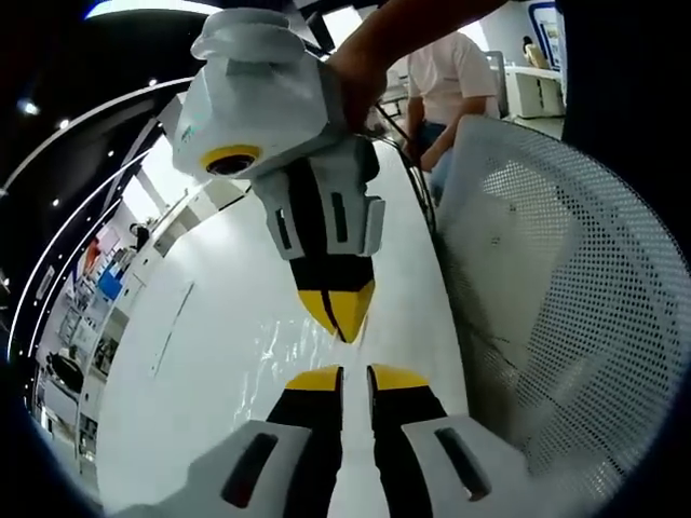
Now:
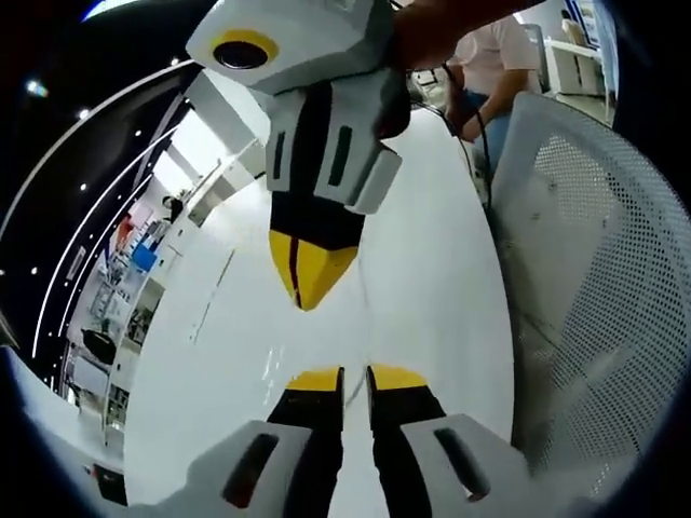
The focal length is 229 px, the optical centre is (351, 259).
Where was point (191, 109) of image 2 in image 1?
[163, 134]
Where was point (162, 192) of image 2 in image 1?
[130, 219]
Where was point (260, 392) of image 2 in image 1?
[219, 421]
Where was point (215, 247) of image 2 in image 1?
[177, 278]
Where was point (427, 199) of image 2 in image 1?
hidden
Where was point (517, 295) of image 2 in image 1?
[468, 316]
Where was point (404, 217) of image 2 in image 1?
hidden
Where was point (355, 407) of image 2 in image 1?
hidden
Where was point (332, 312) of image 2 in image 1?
[283, 342]
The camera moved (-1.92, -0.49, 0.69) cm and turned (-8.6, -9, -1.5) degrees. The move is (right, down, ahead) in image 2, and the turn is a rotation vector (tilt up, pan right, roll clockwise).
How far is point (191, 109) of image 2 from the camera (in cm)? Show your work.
Match in image 1: (163, 134)
Lens distortion: too large to triangulate
Estimated depth ≈ 334.9 cm
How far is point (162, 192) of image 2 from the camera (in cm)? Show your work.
Match in image 1: (130, 219)
Lens distortion: too large to triangulate
Estimated depth ≈ 435.9 cm
